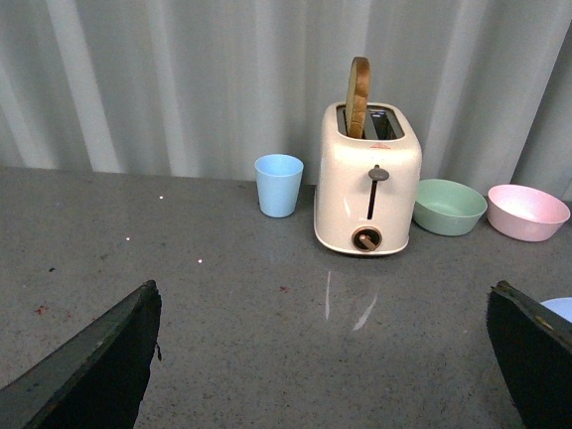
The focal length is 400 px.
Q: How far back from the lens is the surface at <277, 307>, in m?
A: 0.475 meters.
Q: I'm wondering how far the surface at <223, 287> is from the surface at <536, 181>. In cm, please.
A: 58.8 centimeters.
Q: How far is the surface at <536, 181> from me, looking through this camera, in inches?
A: 27.8 inches.
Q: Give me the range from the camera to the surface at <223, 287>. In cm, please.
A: 50.1 centimeters.
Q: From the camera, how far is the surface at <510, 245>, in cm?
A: 59.5 centimeters.
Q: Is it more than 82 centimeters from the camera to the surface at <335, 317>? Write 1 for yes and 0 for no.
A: 0
